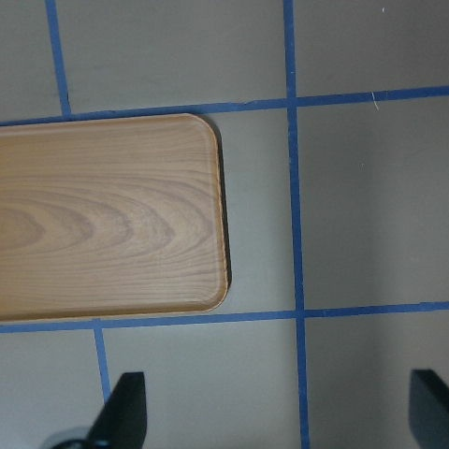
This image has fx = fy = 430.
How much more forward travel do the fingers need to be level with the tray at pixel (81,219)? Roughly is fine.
13 inches.
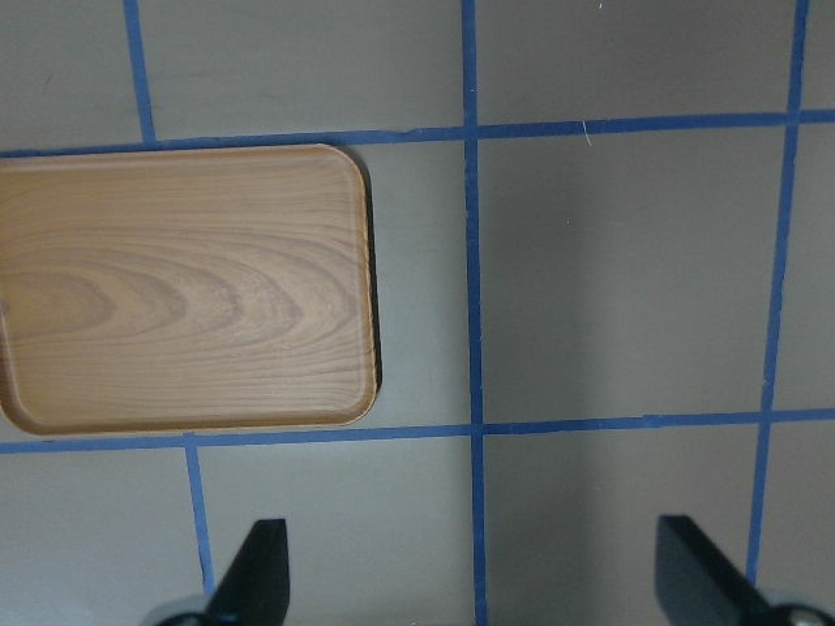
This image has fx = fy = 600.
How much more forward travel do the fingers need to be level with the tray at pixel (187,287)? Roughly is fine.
13 inches.
